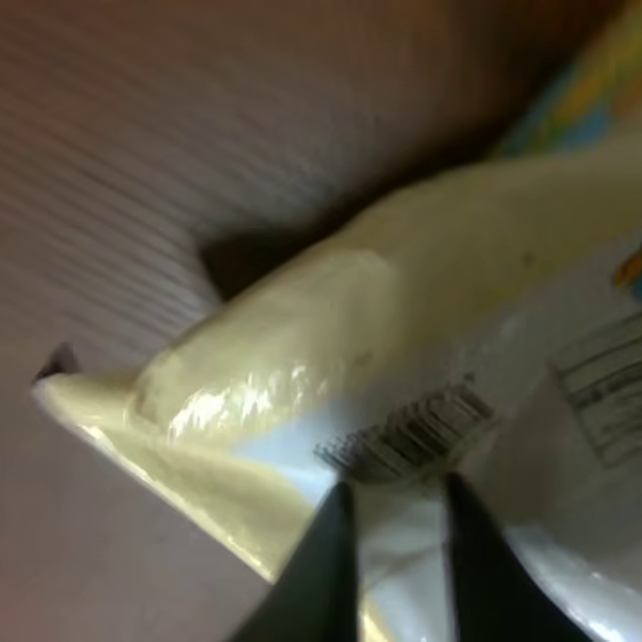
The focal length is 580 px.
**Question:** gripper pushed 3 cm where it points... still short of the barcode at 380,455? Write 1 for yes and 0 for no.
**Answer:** 0

